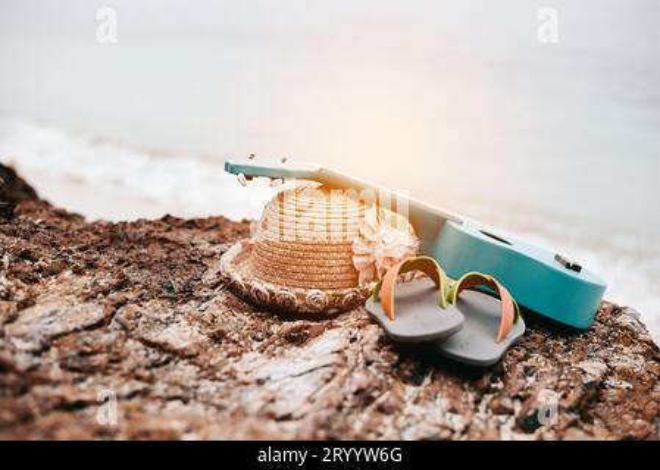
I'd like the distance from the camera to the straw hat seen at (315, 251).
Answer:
110.8 centimetres
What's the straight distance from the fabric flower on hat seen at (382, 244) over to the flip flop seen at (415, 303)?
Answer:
9.1 centimetres
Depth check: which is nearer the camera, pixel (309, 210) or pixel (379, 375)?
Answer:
Pixel (379, 375)
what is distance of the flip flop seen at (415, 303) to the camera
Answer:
105.4 centimetres
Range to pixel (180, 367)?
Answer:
98.5 centimetres
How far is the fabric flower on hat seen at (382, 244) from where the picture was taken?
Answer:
110.4 centimetres
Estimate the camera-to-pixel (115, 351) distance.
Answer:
98.2 centimetres
